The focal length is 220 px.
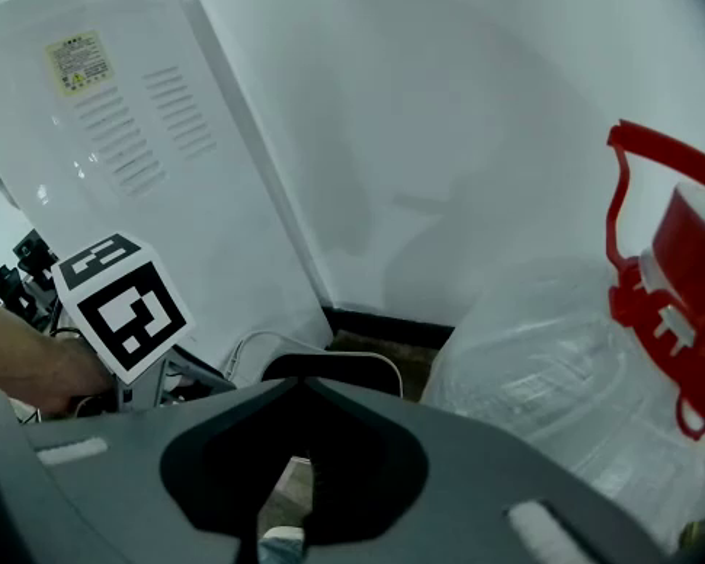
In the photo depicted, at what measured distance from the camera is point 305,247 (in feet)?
1.361

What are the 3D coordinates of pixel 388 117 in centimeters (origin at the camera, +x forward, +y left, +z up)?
(21.6, -4.8, 18.6)

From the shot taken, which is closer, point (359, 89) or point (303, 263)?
point (359, 89)

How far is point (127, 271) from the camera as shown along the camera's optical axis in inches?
3.28

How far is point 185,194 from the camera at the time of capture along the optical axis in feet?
0.630

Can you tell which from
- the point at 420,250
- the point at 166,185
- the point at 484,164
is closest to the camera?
the point at 166,185

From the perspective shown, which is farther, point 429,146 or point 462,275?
point 462,275

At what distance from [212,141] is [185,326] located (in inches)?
9.01

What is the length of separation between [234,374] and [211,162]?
31.6cm

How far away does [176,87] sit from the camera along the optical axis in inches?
5.64

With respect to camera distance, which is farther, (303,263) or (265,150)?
(303,263)

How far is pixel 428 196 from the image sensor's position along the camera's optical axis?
27.8cm

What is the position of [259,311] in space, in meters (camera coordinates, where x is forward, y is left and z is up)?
(0.334, 0.150, -0.050)

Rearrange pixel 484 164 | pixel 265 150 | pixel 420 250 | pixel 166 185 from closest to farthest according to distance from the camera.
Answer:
1. pixel 166 185
2. pixel 484 164
3. pixel 265 150
4. pixel 420 250

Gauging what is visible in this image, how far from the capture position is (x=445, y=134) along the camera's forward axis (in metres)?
0.213

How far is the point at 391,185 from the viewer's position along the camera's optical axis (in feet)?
0.922

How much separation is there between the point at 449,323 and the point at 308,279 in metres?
0.309

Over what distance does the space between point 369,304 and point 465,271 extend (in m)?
0.219

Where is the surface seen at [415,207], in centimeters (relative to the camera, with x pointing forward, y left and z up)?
(29.5, -8.8, 10.2)

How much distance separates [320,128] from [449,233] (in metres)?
0.226

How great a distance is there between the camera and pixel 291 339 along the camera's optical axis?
419 mm

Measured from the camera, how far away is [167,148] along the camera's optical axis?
0.525 feet

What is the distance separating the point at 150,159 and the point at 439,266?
1.365 ft
